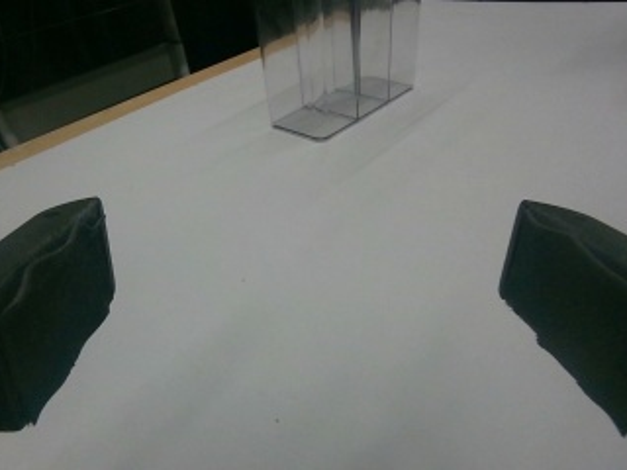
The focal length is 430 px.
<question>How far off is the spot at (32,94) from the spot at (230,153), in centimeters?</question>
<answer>154.3 centimeters</answer>
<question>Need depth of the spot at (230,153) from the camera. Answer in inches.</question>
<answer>12.7 inches</answer>
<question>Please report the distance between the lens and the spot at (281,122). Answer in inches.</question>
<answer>13.4 inches</answer>
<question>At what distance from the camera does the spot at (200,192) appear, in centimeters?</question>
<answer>28.2 centimeters</answer>
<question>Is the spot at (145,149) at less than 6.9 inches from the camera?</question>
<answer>No</answer>
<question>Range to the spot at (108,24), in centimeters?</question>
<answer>160.1 centimeters</answer>
